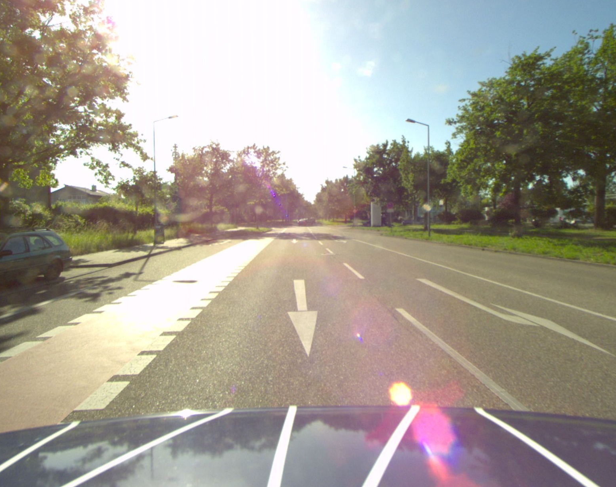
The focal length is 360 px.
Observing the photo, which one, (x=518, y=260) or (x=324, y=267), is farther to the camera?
(x=518, y=260)

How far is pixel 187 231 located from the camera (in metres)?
31.6

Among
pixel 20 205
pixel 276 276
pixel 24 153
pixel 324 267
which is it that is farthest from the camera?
pixel 20 205

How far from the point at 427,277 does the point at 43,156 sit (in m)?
17.3

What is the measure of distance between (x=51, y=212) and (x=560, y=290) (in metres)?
33.8

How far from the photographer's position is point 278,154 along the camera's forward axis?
145 feet

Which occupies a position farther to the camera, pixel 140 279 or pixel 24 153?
pixel 24 153

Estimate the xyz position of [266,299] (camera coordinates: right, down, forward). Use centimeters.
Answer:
(-90, 116, 758)

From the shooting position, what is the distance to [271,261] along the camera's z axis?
1406 cm

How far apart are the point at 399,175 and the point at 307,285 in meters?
33.7

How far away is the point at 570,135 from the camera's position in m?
17.2

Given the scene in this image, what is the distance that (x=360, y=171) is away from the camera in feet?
159

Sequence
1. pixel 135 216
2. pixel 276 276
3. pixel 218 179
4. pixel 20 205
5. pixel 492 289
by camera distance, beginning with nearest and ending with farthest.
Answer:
1. pixel 492 289
2. pixel 276 276
3. pixel 20 205
4. pixel 135 216
5. pixel 218 179

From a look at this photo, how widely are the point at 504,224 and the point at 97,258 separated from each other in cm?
3644

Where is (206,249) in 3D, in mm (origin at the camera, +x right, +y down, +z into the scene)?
(-5863, 332, 20389)

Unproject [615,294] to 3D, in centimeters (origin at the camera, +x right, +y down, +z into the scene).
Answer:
(668, 110, 826)

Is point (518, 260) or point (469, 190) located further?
point (469, 190)

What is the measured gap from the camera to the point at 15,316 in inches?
266

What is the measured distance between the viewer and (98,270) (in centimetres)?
1251

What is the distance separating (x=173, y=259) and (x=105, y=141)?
719 cm

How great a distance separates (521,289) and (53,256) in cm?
1221

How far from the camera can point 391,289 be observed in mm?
8331

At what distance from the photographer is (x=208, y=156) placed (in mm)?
47427
